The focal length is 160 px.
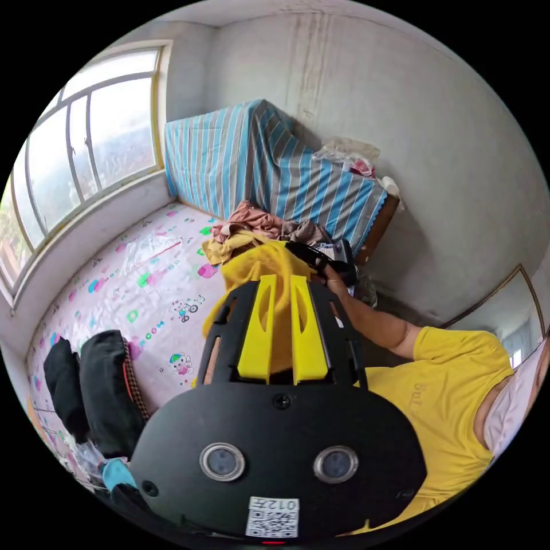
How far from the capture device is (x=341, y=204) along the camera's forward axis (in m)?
1.015

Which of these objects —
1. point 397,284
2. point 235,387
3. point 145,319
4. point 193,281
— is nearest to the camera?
point 235,387

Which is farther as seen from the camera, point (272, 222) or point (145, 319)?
point (272, 222)

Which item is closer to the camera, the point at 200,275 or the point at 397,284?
the point at 200,275

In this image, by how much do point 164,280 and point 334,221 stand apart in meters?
1.313

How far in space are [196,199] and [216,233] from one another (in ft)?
2.250

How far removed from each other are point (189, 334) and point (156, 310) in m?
0.299

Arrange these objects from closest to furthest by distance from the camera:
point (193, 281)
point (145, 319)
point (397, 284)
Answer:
point (145, 319) < point (193, 281) < point (397, 284)

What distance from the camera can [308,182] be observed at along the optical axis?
1.007m

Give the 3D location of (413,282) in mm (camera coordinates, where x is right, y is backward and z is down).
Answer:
(1884, -1737, 31)

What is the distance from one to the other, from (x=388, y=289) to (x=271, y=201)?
6.509 feet

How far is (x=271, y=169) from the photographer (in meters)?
1.012

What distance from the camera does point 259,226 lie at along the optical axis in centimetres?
112.9

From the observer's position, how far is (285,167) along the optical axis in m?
0.975

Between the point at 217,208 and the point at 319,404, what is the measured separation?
1634 millimetres

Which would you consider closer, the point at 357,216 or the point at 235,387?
the point at 235,387

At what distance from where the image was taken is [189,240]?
127.9 centimetres

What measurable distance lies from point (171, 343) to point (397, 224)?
222.7 centimetres

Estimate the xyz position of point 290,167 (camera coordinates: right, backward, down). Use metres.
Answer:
(0.095, -0.965, -0.789)

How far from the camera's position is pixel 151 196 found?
55.68 inches

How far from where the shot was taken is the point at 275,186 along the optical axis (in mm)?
1102

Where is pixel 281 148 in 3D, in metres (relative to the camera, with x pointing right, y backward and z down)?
(0.033, -0.945, -0.960)

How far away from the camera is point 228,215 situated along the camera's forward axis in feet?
4.565
